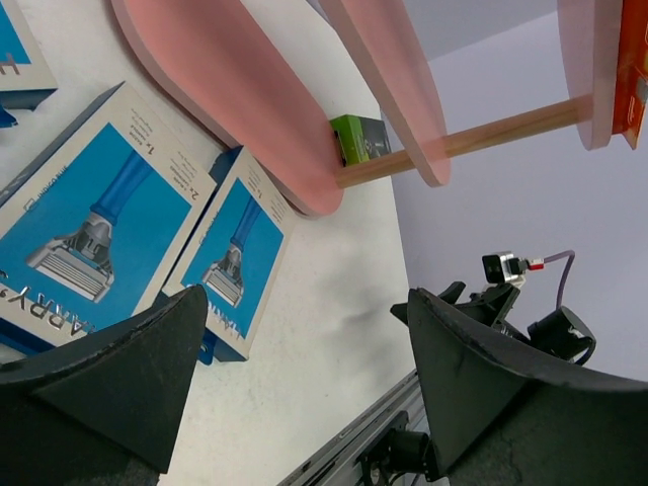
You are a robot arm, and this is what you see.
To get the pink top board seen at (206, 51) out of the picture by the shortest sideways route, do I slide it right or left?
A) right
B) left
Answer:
B)
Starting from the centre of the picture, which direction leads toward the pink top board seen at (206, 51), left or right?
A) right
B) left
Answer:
B)
